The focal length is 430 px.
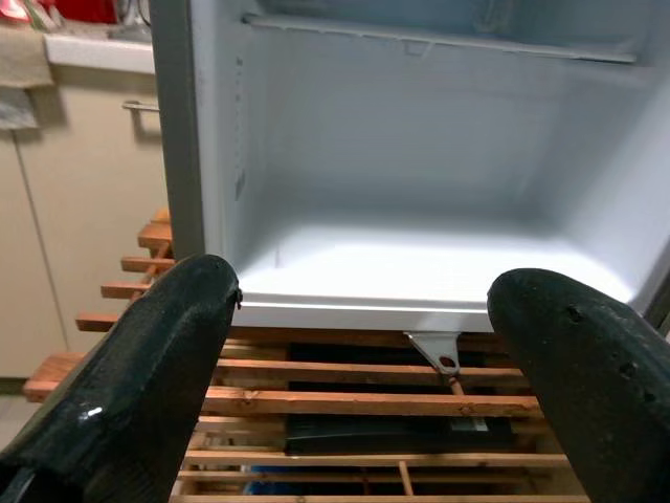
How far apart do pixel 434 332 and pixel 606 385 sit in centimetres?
32.6

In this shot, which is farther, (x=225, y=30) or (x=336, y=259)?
(x=336, y=259)

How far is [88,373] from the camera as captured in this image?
5.9cm

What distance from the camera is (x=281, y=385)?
13.27 inches

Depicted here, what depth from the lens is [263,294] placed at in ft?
1.18

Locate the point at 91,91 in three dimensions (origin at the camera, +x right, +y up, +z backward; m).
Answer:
(-0.380, 0.243, -0.656)

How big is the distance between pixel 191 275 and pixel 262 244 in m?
0.34

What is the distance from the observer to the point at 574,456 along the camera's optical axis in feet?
0.25

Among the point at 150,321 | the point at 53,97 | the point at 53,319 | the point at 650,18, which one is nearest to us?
the point at 150,321

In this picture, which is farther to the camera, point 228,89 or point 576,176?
point 576,176

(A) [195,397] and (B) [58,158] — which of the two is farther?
(B) [58,158]

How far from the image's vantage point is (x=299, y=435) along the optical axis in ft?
1.40

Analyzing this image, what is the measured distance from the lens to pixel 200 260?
94mm

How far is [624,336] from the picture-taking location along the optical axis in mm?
66

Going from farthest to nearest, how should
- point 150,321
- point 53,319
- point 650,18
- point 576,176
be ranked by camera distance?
1. point 53,319
2. point 576,176
3. point 650,18
4. point 150,321

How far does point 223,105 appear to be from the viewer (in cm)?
29.7

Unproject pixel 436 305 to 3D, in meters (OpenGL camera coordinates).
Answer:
(0.090, -0.052, -0.379)

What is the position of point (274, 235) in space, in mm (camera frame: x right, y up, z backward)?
(-63, 13, -442)

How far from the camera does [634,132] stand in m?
0.37

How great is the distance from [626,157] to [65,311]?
0.95m

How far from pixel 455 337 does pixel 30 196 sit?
74.4 centimetres

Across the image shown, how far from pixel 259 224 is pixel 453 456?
1.030 feet

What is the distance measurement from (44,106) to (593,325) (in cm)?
80.6
